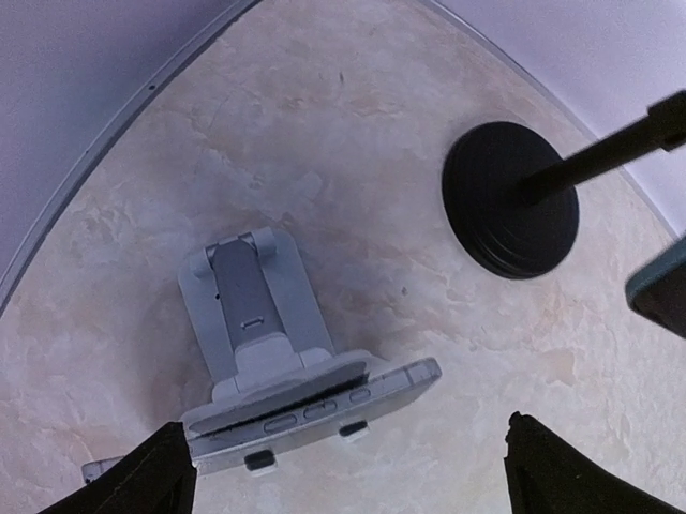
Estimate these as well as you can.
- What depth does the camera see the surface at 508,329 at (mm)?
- 232 millimeters.
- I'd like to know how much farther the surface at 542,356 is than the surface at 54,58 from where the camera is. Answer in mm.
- 84 millimeters.
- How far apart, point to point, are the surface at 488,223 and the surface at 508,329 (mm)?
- 72 millimeters.
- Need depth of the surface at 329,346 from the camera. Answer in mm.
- 198 millimeters.
